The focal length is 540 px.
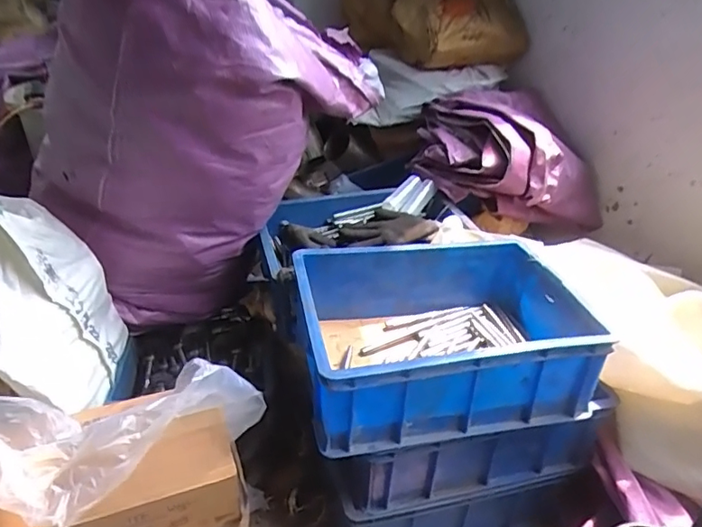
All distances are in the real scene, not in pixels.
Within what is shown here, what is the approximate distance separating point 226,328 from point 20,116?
0.719 meters

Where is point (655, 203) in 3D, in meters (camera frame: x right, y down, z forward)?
(0.611, -0.120, 1.085)

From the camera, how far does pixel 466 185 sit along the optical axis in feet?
3.583

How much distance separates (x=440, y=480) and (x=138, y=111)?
715mm

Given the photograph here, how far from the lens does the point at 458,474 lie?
795mm

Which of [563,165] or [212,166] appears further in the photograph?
[563,165]

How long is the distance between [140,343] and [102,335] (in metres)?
0.201

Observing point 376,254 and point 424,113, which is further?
point 424,113

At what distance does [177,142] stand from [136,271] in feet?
0.950

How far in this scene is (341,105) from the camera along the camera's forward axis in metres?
0.857

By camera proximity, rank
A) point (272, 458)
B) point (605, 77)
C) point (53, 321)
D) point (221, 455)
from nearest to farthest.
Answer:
point (221, 455) → point (53, 321) → point (272, 458) → point (605, 77)

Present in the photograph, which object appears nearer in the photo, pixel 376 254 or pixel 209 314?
pixel 376 254

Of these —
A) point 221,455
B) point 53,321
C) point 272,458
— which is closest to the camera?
point 221,455

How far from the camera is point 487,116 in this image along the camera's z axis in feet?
3.498

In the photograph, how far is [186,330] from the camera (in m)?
1.076

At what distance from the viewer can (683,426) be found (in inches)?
29.88

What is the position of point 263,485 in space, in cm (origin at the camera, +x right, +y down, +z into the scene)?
(-14.7, 37.0, 90.4)

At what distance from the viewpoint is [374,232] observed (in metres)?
1.054

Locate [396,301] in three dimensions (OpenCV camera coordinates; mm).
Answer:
(78, 65, 921)

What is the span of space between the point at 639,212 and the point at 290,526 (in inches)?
35.90

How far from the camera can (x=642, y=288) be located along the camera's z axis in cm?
83.3

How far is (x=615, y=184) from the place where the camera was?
3.753ft

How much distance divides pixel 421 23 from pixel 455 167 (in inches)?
18.33
